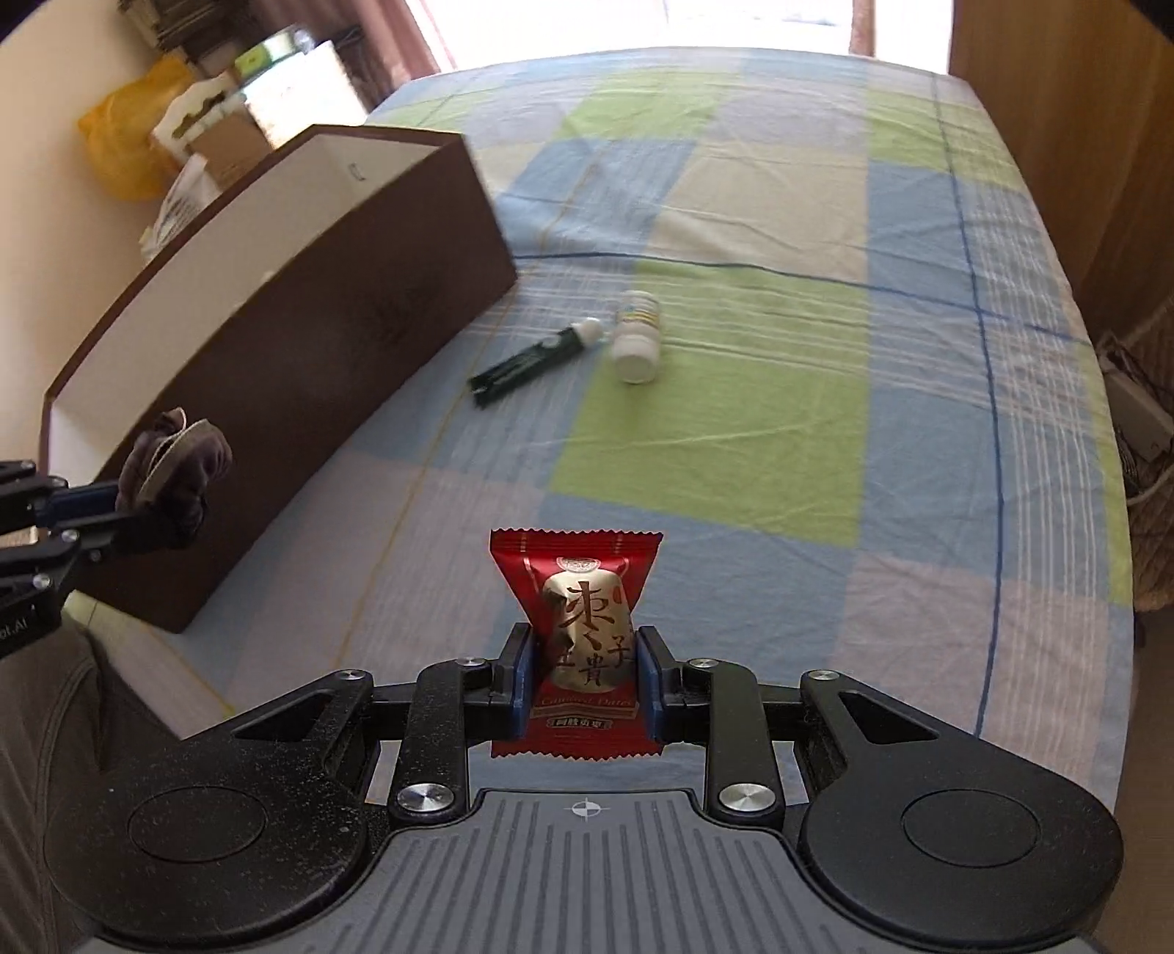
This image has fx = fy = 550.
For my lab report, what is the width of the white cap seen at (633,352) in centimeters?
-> 2.4 cm
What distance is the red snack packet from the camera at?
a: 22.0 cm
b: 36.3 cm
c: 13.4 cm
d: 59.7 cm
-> c
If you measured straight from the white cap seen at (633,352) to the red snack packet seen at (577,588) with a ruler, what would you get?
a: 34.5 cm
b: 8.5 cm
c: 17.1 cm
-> c
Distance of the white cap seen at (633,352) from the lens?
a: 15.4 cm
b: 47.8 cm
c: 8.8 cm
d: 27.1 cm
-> d
